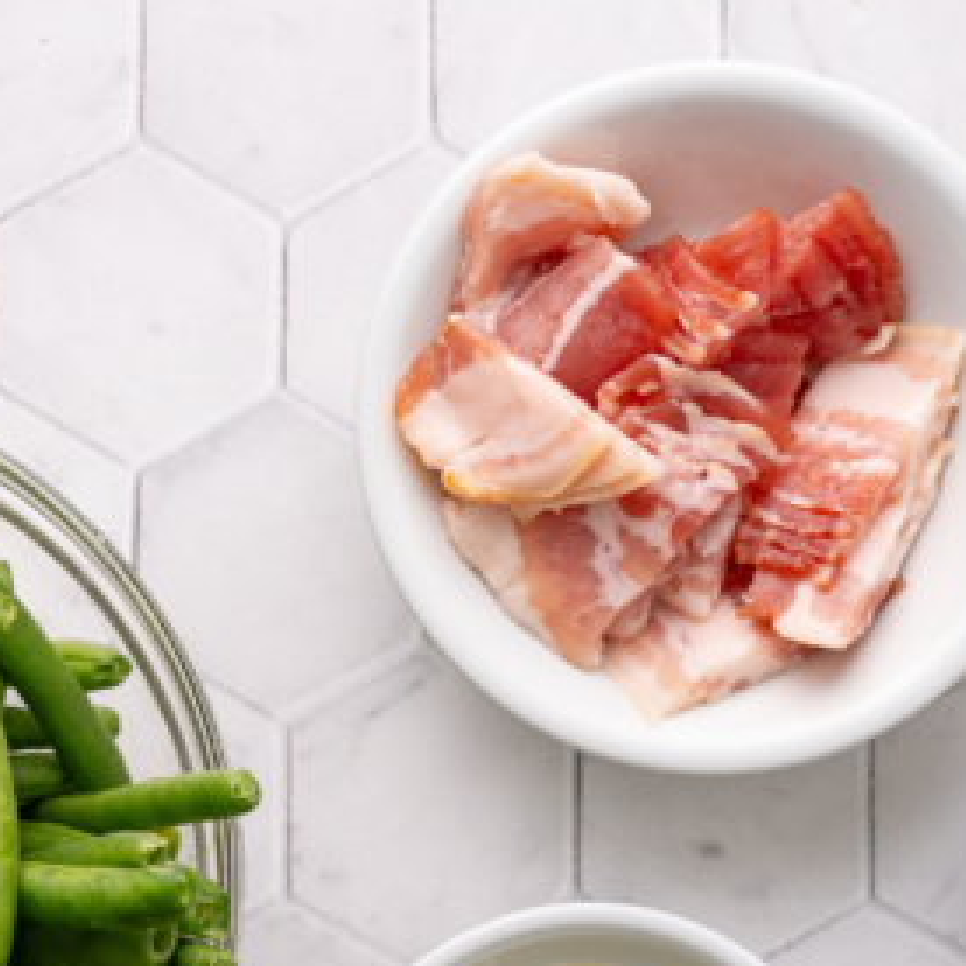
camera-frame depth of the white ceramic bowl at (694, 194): 661 millimeters
